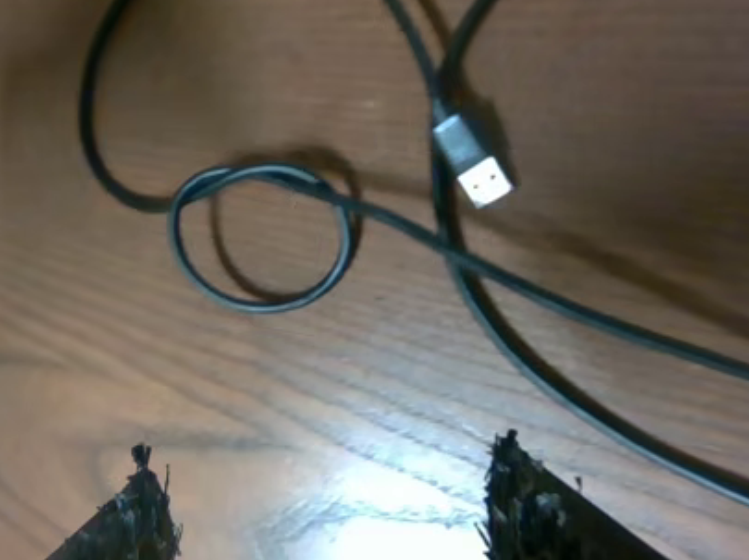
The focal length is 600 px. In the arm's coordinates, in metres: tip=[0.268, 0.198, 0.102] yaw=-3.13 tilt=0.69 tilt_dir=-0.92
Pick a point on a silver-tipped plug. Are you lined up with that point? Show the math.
Silver-tipped plug: at (476, 163)
Going straight down, the gripper lands at: (463, 442)
Gap right in the picture ≈ 0.010 m
Gap up in the picture ≈ 0.087 m
Picture right, in the arm's axes = (cos(yaw), sin(yaw)) = (cos(-3.13), sin(-3.13)) = (-1.000, -0.012)
Picture up, in the arm's axes = (-sin(yaw), cos(yaw)) = (0.012, -1.000)
Move = gap right · picture right + gap up · picture up = 0.010 · (-1.000, -0.012) + 0.087 · (0.012, -1.000) = (-0.009, -0.087) m
New position = tip + move = (0.268, 0.198) + (-0.009, -0.087) = (0.259, 0.111) m
Length of the move = √((-0.009)² + (-0.087)²) = 0.087 m
Lined up (within 0.02 m)? 0.087 ≥ 0.02, so no
